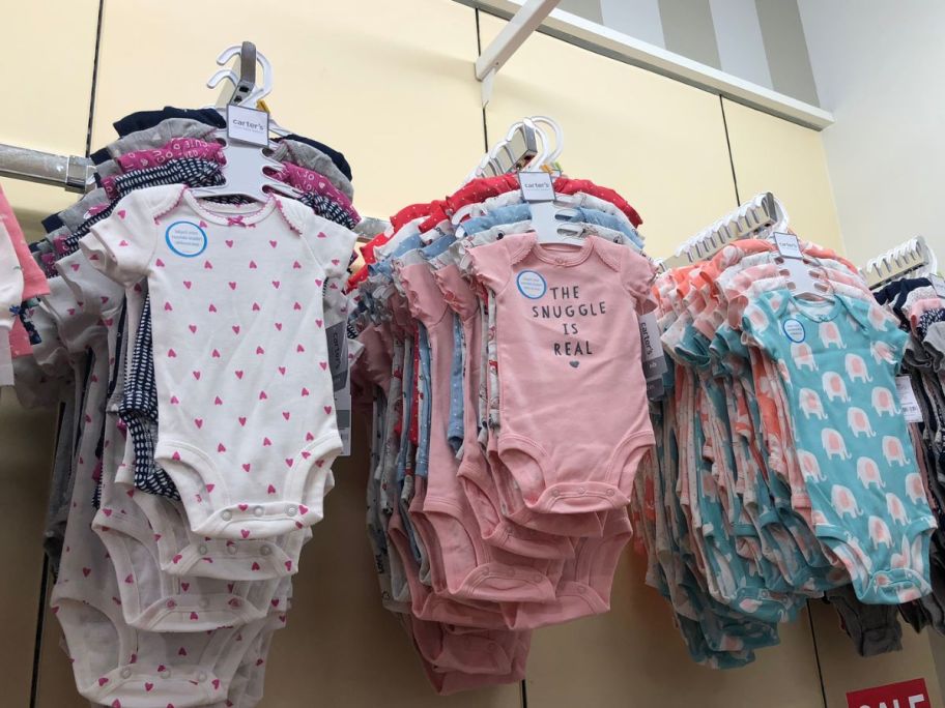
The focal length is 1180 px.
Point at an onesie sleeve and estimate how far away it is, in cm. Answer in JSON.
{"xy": [123, 240], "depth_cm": 113.0}
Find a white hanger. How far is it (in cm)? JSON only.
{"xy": [246, 153], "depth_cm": 124.3}
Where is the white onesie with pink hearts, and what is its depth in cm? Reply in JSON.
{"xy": [233, 350], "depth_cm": 113.8}
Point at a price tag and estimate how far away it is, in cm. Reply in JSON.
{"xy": [344, 416], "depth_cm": 124.1}
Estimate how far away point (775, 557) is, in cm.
146.1
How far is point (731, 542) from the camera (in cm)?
152.7
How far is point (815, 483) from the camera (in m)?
1.40
